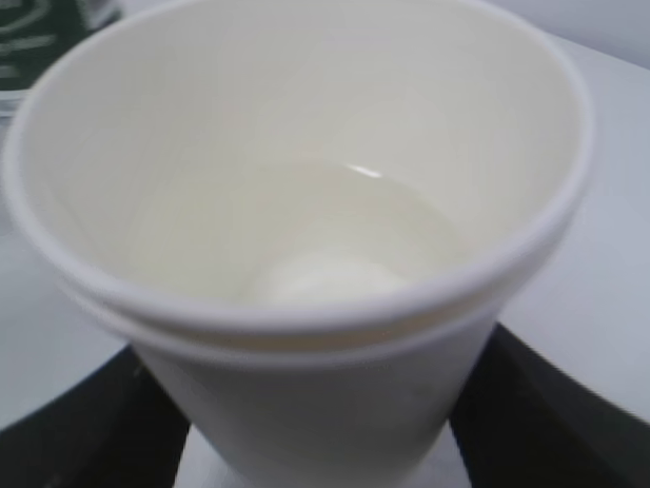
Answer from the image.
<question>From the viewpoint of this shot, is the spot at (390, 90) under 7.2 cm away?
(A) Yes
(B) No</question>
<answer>B</answer>
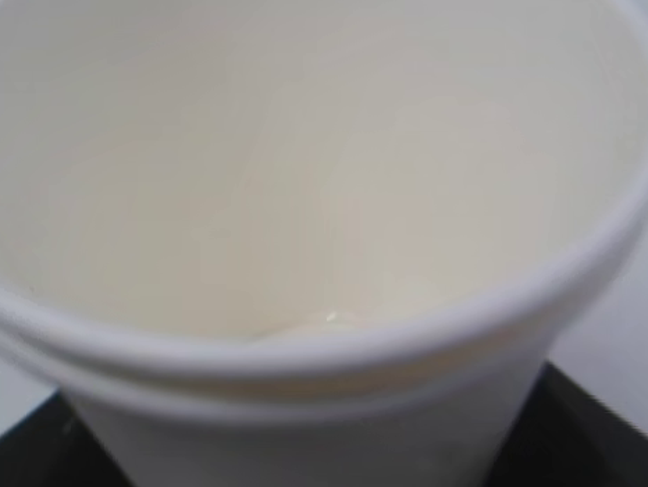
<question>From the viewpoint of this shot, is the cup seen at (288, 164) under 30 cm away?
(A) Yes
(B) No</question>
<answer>A</answer>
